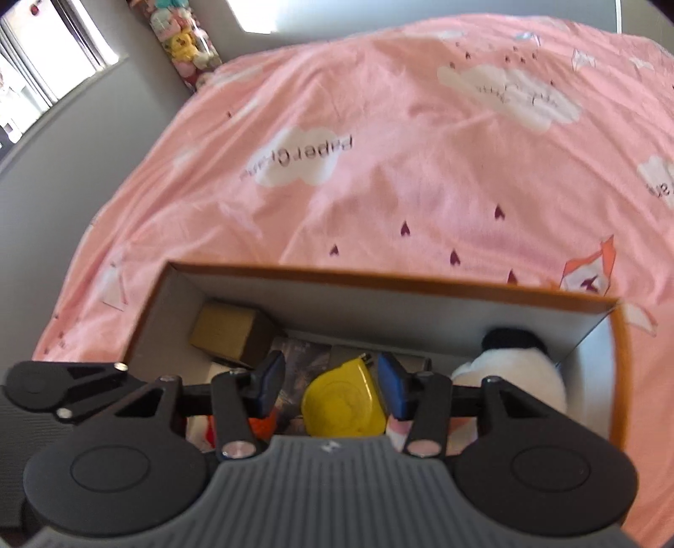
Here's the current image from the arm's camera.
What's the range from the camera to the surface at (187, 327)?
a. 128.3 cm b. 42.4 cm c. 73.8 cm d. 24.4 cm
d
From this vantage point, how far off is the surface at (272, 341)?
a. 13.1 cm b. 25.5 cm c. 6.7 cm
b
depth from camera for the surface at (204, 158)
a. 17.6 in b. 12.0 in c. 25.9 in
a
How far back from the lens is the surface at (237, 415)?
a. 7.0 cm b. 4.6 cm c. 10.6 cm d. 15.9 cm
a
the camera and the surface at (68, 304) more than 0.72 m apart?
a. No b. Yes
a
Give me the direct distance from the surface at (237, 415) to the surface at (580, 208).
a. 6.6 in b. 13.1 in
b
